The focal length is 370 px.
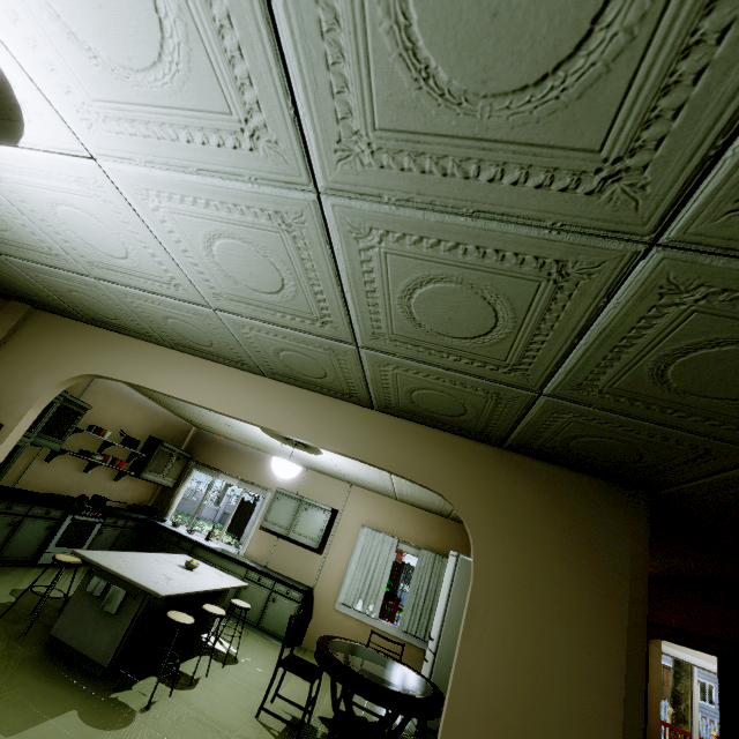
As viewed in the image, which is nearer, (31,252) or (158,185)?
(158,185)

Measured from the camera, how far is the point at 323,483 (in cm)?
762

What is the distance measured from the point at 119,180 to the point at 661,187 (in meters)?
1.90

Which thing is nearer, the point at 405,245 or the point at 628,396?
the point at 405,245

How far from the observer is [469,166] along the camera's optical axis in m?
0.98

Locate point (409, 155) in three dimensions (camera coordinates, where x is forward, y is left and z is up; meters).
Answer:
(1.01, -0.11, 0.59)

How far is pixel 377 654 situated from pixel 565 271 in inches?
200

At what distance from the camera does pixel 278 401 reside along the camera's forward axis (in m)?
3.13

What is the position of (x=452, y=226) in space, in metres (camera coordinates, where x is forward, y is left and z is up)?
(1.17, -0.26, 0.45)

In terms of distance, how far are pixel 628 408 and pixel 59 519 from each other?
710 centimetres

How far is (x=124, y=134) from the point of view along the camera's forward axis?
1.31m

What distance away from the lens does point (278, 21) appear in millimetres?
844

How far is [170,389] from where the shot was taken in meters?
3.30

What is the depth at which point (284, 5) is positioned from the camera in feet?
2.67

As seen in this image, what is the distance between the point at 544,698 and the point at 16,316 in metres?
5.53

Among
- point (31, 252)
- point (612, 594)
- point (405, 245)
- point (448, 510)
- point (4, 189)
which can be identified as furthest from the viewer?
point (448, 510)

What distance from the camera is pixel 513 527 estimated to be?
2.51m

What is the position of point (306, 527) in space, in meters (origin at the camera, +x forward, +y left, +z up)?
(6.95, 1.18, -2.96)

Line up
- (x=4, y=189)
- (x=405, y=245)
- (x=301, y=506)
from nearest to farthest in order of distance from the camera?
(x=405, y=245) → (x=4, y=189) → (x=301, y=506)

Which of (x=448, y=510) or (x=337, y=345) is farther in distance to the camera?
(x=448, y=510)

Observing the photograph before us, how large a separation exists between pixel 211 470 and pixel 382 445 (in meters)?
6.42

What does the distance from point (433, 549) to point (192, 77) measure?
734cm

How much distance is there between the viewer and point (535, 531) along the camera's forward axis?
2.48 meters
